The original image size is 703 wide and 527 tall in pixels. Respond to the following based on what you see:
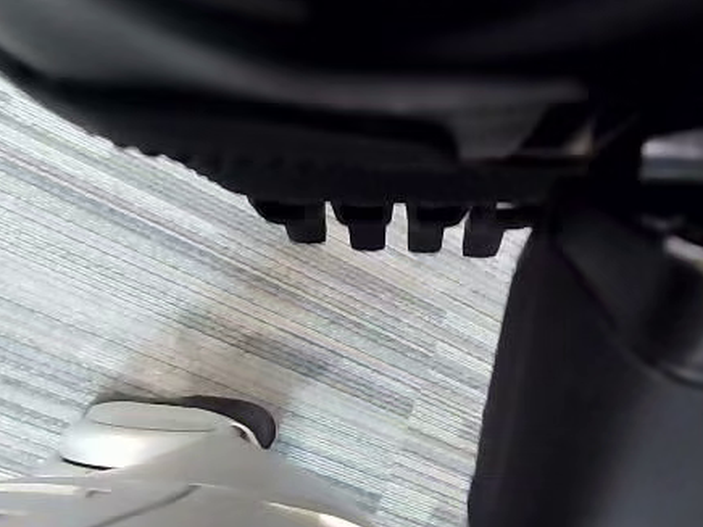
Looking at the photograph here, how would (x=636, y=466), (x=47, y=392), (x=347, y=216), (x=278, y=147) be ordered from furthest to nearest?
(x=47, y=392), (x=347, y=216), (x=278, y=147), (x=636, y=466)

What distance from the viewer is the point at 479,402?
59.0 centimetres

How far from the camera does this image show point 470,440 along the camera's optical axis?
1.896 ft

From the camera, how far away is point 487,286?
625 mm

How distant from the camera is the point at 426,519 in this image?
54.7 cm

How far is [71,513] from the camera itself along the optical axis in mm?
113

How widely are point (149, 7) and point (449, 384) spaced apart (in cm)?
58.6

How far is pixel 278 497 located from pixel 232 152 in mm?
160

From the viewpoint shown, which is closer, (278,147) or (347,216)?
(278,147)

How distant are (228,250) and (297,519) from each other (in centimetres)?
47.3

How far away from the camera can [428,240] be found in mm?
155

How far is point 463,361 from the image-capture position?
0.596 metres

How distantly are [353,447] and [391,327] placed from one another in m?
0.148

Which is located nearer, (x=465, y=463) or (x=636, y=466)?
(x=636, y=466)

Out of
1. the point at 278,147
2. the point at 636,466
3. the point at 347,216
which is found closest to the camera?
the point at 636,466

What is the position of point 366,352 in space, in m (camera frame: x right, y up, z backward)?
(0.018, -0.108, -0.572)

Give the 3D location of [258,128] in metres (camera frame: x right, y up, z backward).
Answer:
(-0.010, 0.015, -0.055)

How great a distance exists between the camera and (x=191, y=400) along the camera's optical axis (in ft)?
1.704

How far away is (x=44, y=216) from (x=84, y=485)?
456 millimetres

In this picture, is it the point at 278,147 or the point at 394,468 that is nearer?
the point at 278,147

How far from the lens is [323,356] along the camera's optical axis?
0.560m

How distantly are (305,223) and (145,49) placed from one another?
0.077 meters

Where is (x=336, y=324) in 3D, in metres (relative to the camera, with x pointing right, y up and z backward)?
(-0.018, -0.074, -0.571)
